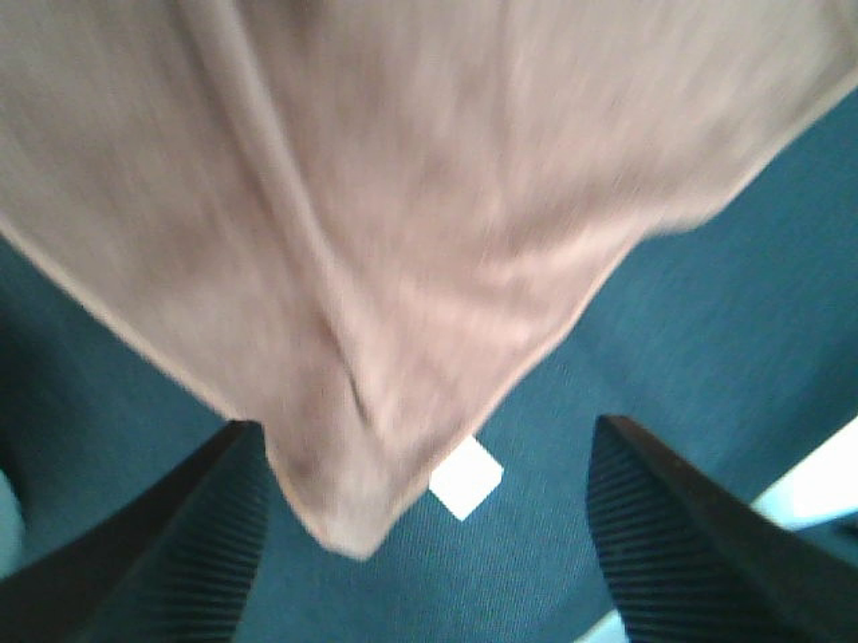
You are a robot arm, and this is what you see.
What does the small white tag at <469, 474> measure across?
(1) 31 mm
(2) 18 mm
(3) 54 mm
1
